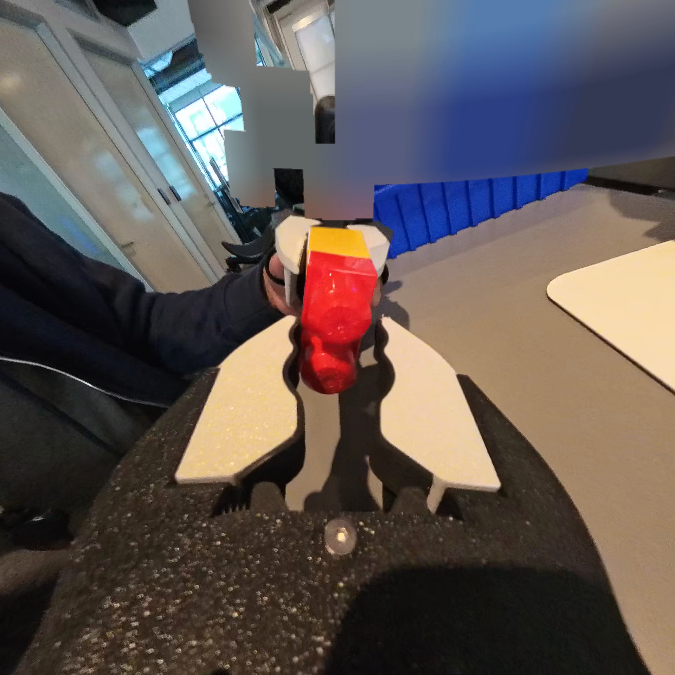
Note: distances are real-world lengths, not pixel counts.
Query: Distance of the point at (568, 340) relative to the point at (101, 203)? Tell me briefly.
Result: ~296.0 centimeters
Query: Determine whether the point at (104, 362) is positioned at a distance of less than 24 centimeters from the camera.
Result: no
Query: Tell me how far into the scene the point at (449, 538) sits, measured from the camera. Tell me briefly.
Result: About 5.0 centimeters.
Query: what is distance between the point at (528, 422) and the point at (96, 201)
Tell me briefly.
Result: 294.9 centimeters or so.
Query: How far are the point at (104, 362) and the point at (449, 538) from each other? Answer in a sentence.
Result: I'd say 38.2 centimeters.
